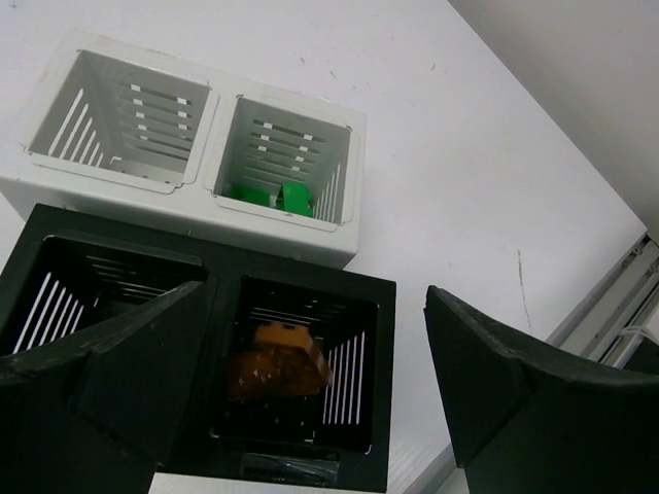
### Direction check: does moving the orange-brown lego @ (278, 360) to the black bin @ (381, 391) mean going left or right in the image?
Right.

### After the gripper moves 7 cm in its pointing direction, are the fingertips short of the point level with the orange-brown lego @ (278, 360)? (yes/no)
No.

